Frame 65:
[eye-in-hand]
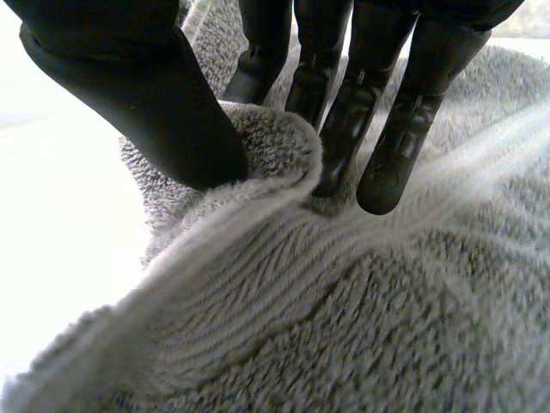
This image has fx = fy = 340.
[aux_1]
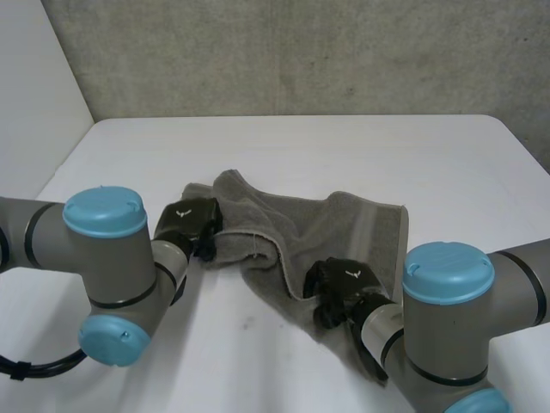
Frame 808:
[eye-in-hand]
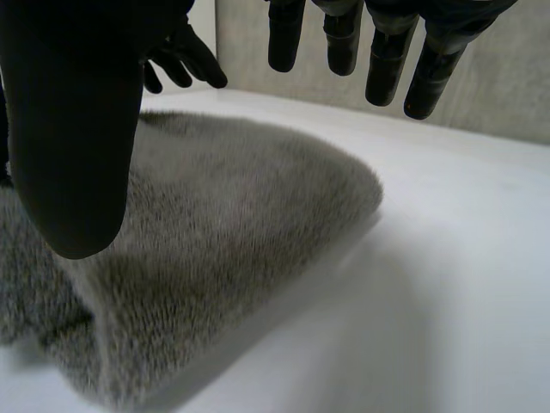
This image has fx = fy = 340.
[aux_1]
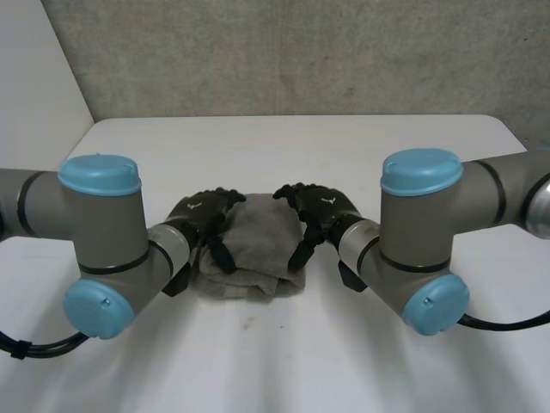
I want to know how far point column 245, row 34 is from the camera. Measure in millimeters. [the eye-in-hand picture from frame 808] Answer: about 815 mm
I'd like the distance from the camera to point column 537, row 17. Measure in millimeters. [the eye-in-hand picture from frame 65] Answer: about 538 mm
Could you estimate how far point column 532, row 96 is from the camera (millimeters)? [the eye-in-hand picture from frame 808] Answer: about 493 mm
